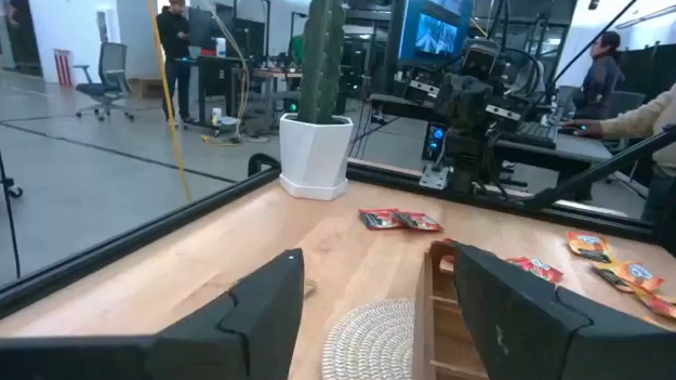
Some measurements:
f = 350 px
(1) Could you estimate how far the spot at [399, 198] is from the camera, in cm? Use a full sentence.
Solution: The estimated depth of the spot at [399, 198] from the camera is 69.1 cm.
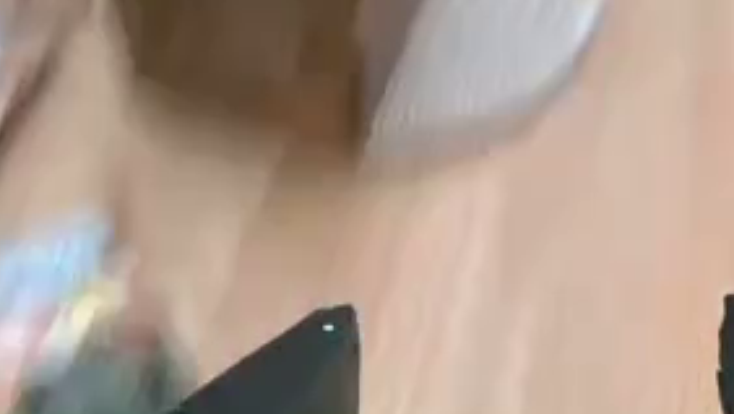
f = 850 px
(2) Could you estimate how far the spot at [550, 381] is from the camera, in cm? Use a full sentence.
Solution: The estimated depth of the spot at [550, 381] from the camera is 23.4 cm.
